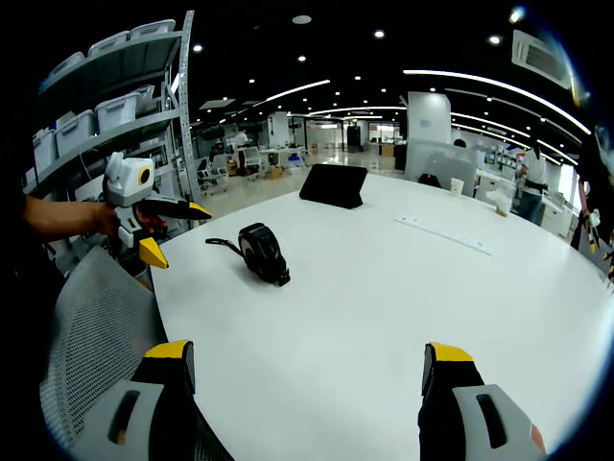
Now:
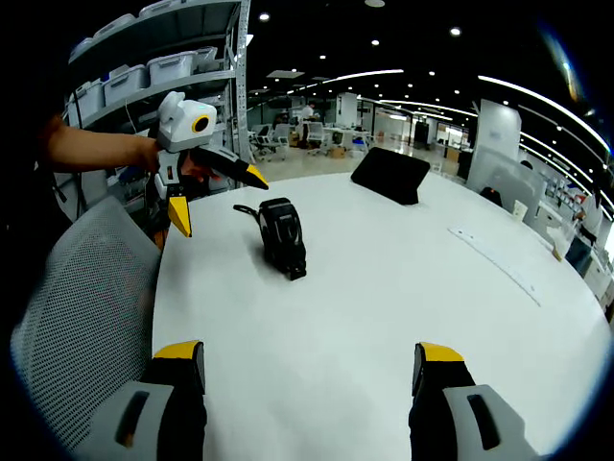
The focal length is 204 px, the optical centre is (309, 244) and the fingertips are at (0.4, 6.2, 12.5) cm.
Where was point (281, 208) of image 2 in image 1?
[260, 231]
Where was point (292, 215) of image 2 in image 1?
[269, 235]
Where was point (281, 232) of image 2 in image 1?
[265, 250]
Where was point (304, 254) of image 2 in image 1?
[285, 264]
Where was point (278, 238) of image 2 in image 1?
[263, 255]
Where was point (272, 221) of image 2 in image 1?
[256, 242]
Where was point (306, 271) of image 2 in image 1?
[290, 276]
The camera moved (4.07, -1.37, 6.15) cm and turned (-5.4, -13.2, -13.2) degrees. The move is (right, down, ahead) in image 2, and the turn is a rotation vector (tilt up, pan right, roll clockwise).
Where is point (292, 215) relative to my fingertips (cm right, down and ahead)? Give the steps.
Match in image 1: (269, 235)
Lens distortion: small
Corrected for the turn = (269, 235) rotated by (5.4, 13.2, 13.2) degrees = (321, 213)
Shift in x = 321 - 292 = 29 px
Pixels from centre = 321 - 309 = 12 px
Depth = (focal length × move right - pixels from centre × move ahead) / shift = (204 × 4.07 - 12 × 6.15) / 29 = (830.28 - 73.8) / 29 = 756.48 / 29 = 26.1 cm
Right of the camera = (x - centre x) × depth / focal length = (292 - 309) × 26.1 / 204 = -2.2 cm
Down from the camera = (y - centre y) × depth / focal length = (215 - 244) × 26.1 / 204 = -3.7 cm
Offset = (right, down, depth) - fingertips = (-2.2, -3.7, 26.1) - (0.4, 6.2, 12.5) = (-2.6, -9.9, 13.6) cm
If I closed now, would that point be between the fingertips? no
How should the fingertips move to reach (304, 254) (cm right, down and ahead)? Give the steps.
Match in image 1: (285, 264)
Lens distortion: small
Corrected for the turn = (285, 264) rotated by (5.4, 13.2, 13.2) degrees = (330, 244)
Shift in x = 330 - 304 = 26 px
Pixels from centre = 330 - 309 = 21 px
Depth = (focal length × move right - pixels from centre × move ahead) / shift = (204 × 4.07 - 21 × 6.15) / 26 = (830.28 - 129.15) / 26 = 701.13 / 26 = 27.0 cm
Right of the camera = (x - centre x) × depth / focal length = (304 - 309) × 27.0 / 204 = -0.7 cm
Down from the camera = (y - centre y) × depth / focal length = (254 - 244) × 27.0 / 204 = 1.3 cm
Offset = (right, down, depth) - fingertips = (-0.7, 1.3, 27.0) - (0.4, 6.2, 12.5) = (-1.1, -4.9, 14.5) cm
If I closed now, would that point be between the fingertips? no
